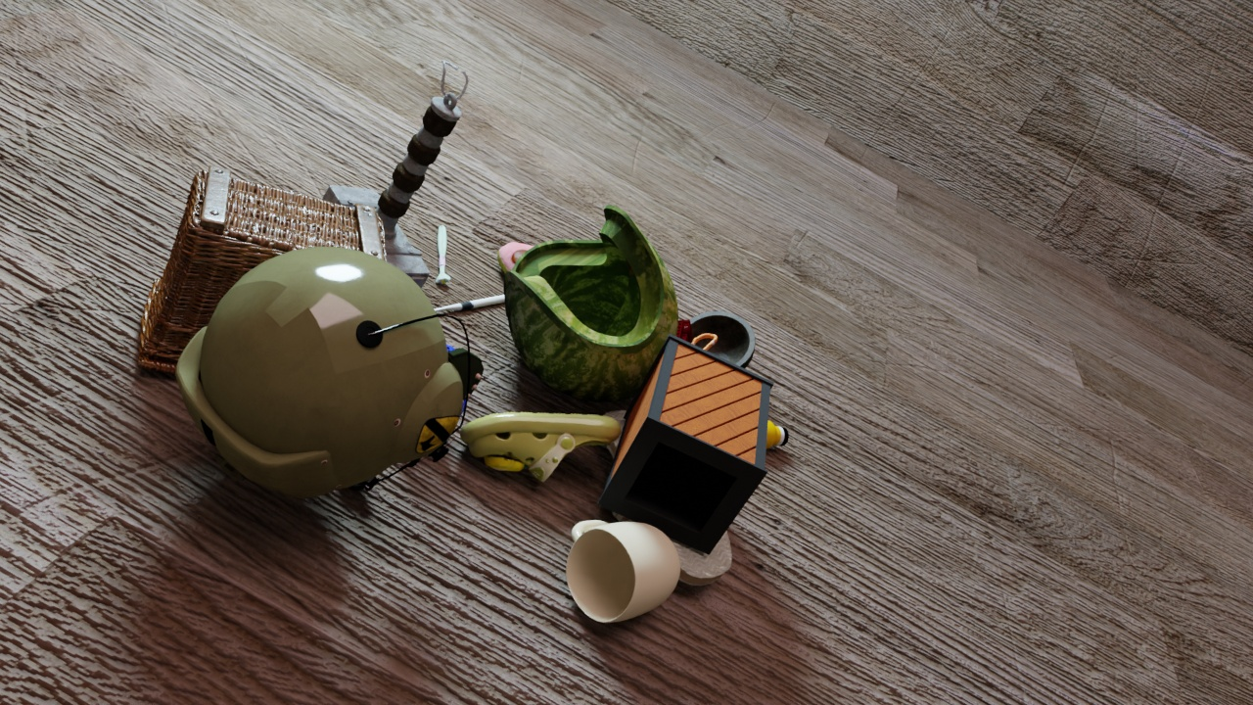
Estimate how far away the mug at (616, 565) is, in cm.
95.9
